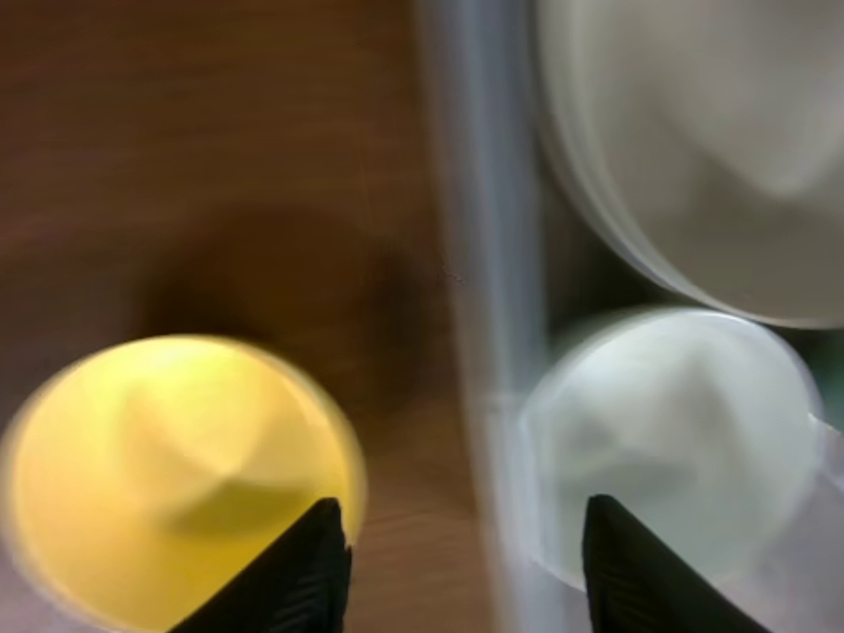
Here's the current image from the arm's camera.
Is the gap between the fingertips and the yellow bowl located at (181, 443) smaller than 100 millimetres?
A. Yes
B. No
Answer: B
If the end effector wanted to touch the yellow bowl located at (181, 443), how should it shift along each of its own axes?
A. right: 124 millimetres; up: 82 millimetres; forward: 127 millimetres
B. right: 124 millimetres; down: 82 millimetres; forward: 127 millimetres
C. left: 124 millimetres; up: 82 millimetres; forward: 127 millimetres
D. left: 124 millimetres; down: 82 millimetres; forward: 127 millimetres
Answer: D
